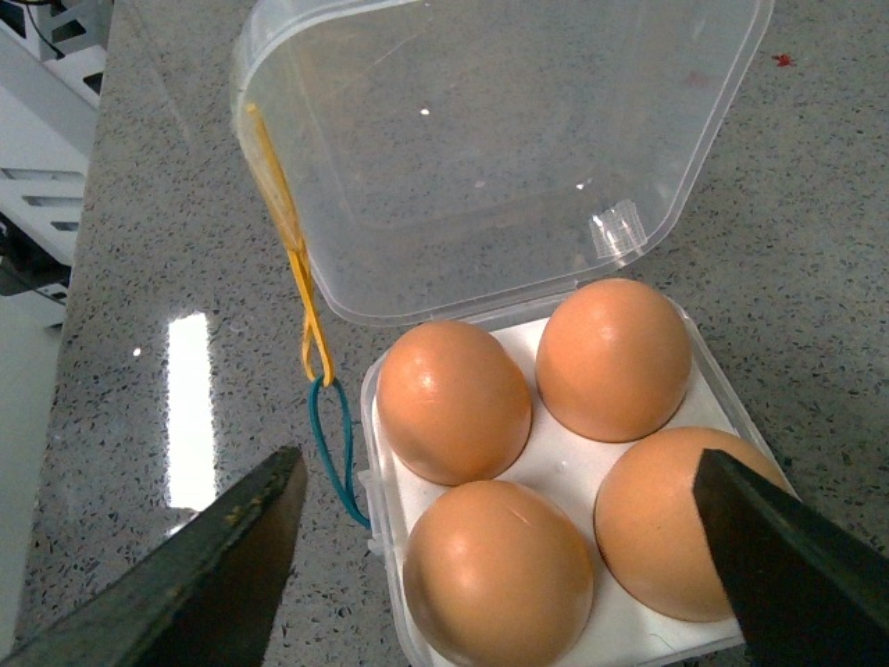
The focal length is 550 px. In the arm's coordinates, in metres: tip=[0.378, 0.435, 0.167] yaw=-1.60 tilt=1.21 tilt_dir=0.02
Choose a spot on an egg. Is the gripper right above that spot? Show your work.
Egg: at (497, 569)
Going straight down, the gripper lands at: (494, 516)
Gap right in the picture ≈ 0.000 m
Gap up in the picture ≈ -0.011 m
Picture right, in the arm's axes = (cos(yaw), sin(yaw)) = (cos(-1.60), sin(-1.60)) = (-0.029, -1.000)
Picture up, in the arm's axes = (-sin(yaw), cos(yaw)) = (1.000, -0.029)
Move = gap right × picture right + gap up × picture up = 0.000 × (-0.029, -1.000) + (-0.011) × (1.000, -0.029) = (-0.011, 0.000) m
Target = tip + move = (0.378, 0.435) + (-0.011, 0.000) = (0.367, 0.435) m
Distance to move = √((-0.011)² + 0.000²) = 0.011 m
Lined up (within 0.02 m)? 0.011 < 0.02, so yes
